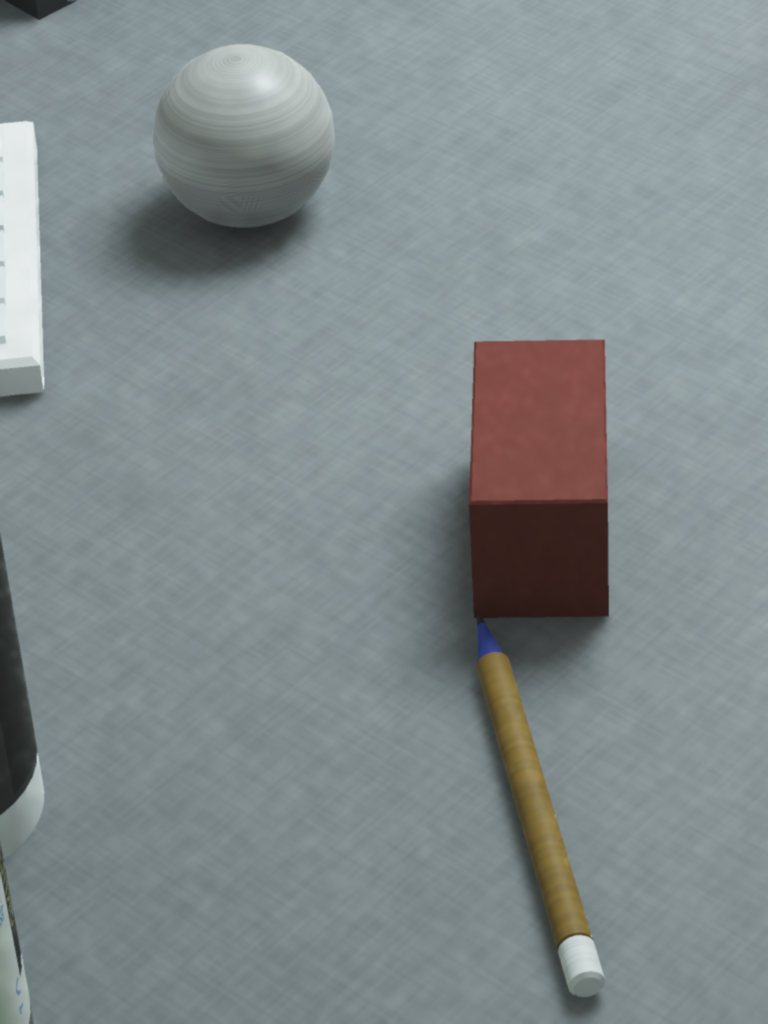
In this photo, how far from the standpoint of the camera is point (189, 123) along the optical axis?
969 millimetres

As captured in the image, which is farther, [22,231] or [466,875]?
[22,231]

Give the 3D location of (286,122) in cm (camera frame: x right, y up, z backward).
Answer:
(-3.0, 11.8, -96.8)

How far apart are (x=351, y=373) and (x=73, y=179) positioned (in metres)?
0.141

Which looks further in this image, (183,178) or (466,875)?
(183,178)

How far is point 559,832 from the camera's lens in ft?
2.588

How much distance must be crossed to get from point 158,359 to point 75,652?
129 mm

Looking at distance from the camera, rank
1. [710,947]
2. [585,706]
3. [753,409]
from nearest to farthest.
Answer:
[710,947]
[585,706]
[753,409]

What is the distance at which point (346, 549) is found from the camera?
885mm

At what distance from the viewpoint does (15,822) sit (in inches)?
31.44

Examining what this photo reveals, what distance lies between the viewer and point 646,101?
1.048 m

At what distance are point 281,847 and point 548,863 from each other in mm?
69

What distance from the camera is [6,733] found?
2.563ft

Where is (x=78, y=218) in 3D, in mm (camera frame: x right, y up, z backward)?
(-97, 93, -1013)

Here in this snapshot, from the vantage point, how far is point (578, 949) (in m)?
0.757

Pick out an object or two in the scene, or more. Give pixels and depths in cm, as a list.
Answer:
- ball [243,136]: 96.5 cm

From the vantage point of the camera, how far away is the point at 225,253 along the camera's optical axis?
3.264ft

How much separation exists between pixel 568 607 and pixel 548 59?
0.914 ft
